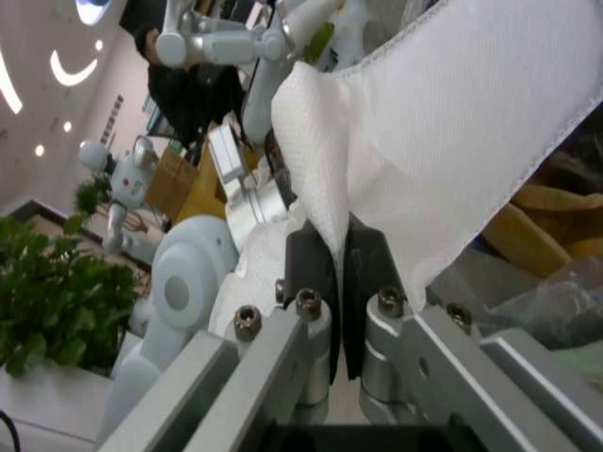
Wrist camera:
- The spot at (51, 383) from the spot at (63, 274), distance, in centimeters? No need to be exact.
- Somewhere around 81 cm.
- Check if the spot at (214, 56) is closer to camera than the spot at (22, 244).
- yes
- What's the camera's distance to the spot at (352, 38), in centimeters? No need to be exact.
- That's 112 cm.
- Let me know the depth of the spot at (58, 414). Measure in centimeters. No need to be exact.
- About 205 cm from the camera.
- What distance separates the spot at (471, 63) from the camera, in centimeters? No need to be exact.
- Around 15 cm.
